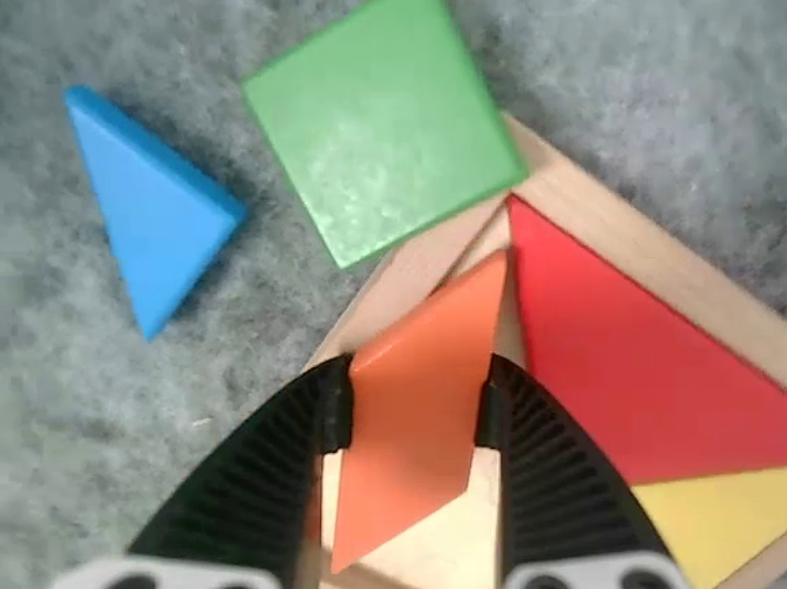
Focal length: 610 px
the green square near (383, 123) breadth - 1.4 inches
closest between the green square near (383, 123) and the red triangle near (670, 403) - the green square
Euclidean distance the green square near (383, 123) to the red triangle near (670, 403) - 3.2 inches
